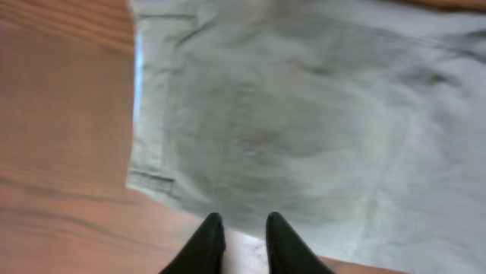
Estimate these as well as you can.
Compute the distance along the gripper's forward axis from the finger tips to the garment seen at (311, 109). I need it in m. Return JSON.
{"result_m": 0.182}

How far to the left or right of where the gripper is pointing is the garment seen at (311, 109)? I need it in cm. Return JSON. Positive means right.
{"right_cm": 7.3}

